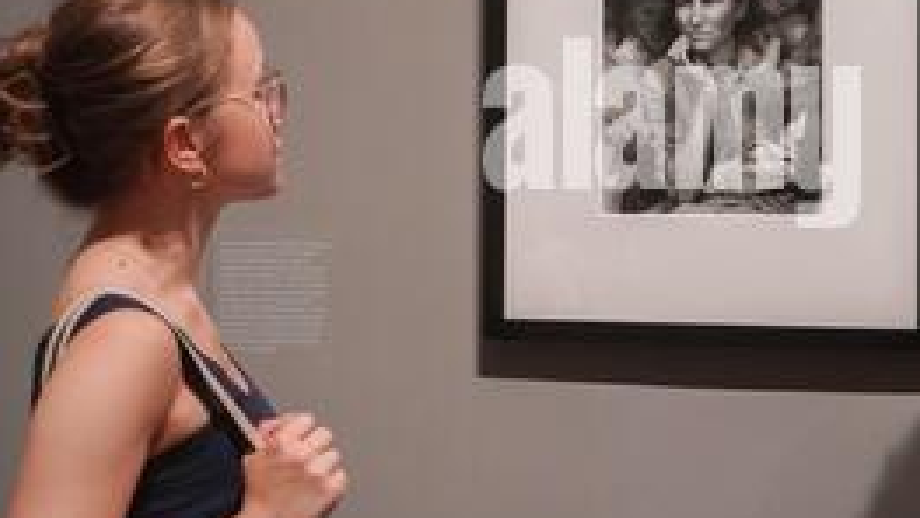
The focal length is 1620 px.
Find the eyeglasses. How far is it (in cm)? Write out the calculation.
Location: (260, 99)
Edges: (183, 113), (288, 96)
Span in pixels = sqrt((288 - 183)^2 + (113 - 96)^2) = 106 px
True span: about 9.6 cm
Distance = focal length * true span / span in pixels = 1620 * 9.6 / 106 = 146.7 cm
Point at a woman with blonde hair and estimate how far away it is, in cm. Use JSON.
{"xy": [138, 337], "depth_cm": 129.7}
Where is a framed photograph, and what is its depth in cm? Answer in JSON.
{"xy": [715, 68], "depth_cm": 175.1}
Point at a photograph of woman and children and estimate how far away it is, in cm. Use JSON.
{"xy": [711, 71], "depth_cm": 175.1}
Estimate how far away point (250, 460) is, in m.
1.377
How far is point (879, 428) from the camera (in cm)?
175.7
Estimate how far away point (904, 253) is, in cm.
172.9
